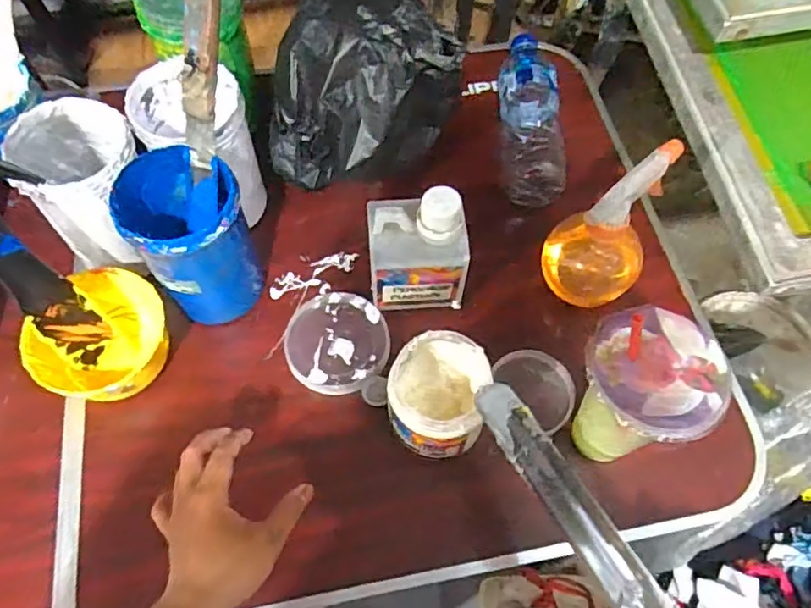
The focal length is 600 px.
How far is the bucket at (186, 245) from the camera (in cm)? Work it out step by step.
Edge pixels: (135, 158), (254, 306)
Real span ≈ 16.9 cm
Apparent span = √((254 - 135)² + (306 - 158)²) = 190 px
Distance from the camera = focal length · real span / apparent span = 600 · 16.9 / 190 = 53.4 cm
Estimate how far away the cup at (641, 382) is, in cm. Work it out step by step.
Edge pixels: (580, 401), (730, 400)
Real span ≈ 11.6 cm
Apparent span = √((730 - 580)² + (401 - 400)²) = 150 px
Distance from the camera = focal length · real span / apparent span = 600 · 11.6 / 150 = 46.4 cm
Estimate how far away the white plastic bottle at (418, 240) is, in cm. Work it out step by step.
Edge pixels: (434, 186), (434, 308)
Real span ≈ 10.9 cm
Apparent span = 308 - 186 = 122 px
Distance from the camera = focal length · real span / apparent span = 600 · 10.9 / 122 = 53.6 cm
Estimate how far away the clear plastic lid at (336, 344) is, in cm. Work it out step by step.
Edge pixels: (283, 343), (391, 343)
Real span ≈ 10.1 cm
Apparent span = 391 - 283 = 108 px
Distance from the camera = focal length · real span / apparent span = 600 · 10.1 / 108 = 56.1 cm
